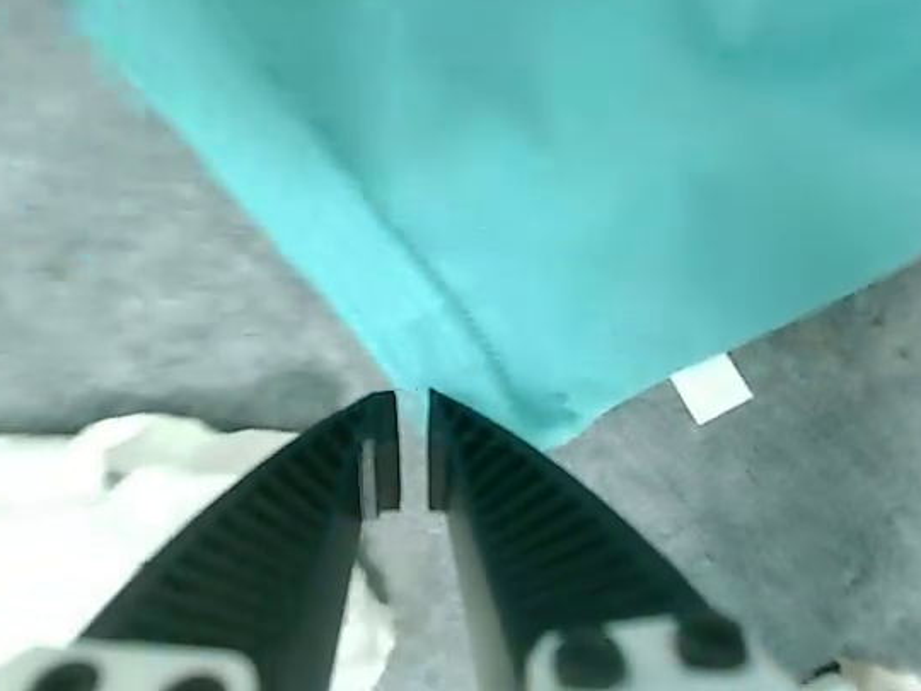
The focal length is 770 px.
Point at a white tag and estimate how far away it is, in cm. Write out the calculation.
Position in the image: (712, 389)
Opposite edges: (683, 401), (739, 372)
Apparent span = √((739 − 683)² + (401 − 372)²) = 63 px
Real span ≈ 1.6 cm
Depth = focal length × real span ÷ apparent span = 770 × 1.6 ÷ 63 = 19.6 cm
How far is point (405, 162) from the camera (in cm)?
16.1
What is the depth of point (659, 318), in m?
0.176
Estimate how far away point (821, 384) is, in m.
0.200
